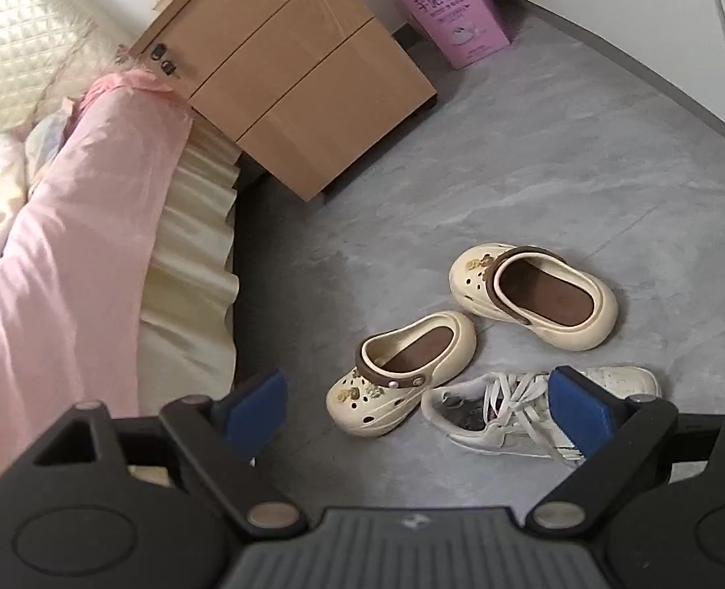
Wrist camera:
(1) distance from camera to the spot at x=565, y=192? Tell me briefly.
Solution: 28 inches from the camera.
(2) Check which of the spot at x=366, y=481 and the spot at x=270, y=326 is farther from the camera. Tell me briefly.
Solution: That would be the spot at x=270, y=326.
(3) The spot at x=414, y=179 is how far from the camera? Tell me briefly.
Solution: 39 inches from the camera.
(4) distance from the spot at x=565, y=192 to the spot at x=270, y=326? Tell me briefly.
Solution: They're about 27 inches apart.
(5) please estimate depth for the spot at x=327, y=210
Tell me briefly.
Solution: Approximately 46 inches.
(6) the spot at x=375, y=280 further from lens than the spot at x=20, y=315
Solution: Yes.
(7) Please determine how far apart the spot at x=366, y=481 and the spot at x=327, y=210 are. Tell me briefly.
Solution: The distance is about 27 inches.
